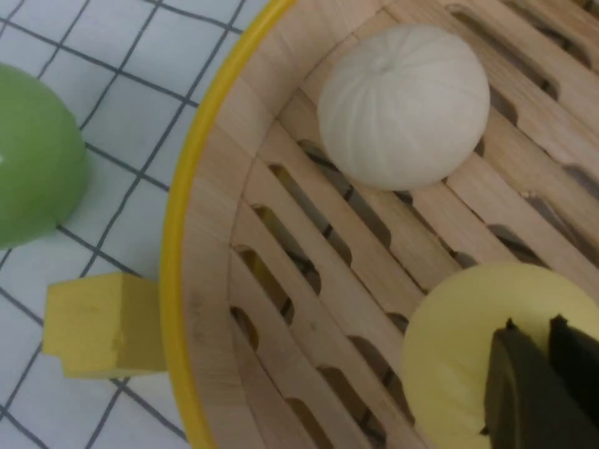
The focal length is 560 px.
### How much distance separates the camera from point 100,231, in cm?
27 cm or so.

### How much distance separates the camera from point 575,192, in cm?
17 cm or so.

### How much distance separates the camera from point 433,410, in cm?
12 cm or so.

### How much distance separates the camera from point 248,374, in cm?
19 cm or so.

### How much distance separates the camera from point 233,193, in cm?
20 cm or so.

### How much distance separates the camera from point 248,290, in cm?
20 cm or so.

